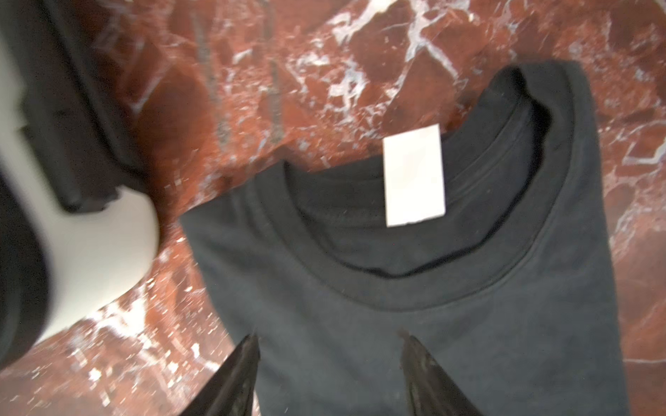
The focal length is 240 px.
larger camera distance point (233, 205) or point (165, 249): Point (165, 249).
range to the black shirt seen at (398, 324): 6.1 in.
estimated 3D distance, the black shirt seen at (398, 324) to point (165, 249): 7.3 in.
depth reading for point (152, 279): 7.6 in.
